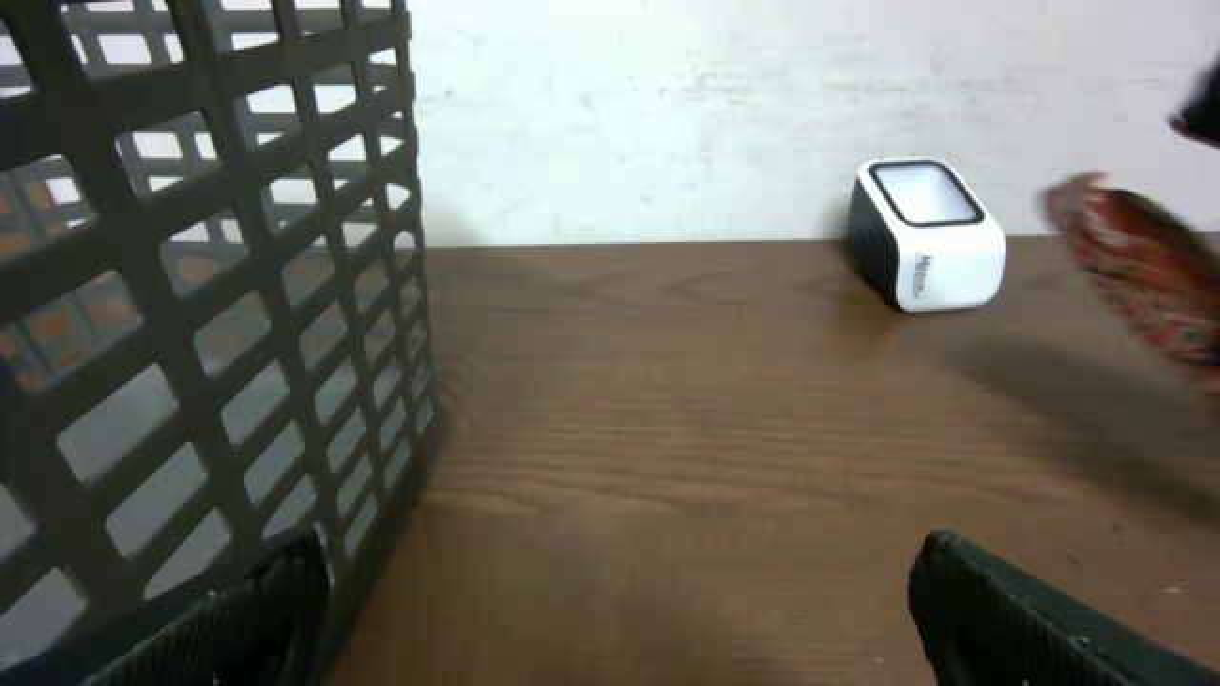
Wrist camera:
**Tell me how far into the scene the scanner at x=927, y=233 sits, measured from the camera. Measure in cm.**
About 45.7 centimetres

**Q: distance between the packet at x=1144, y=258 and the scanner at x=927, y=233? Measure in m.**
About 0.206 metres

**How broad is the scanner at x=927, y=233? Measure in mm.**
About 119 millimetres

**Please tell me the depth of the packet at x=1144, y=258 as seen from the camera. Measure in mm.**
About 257 millimetres

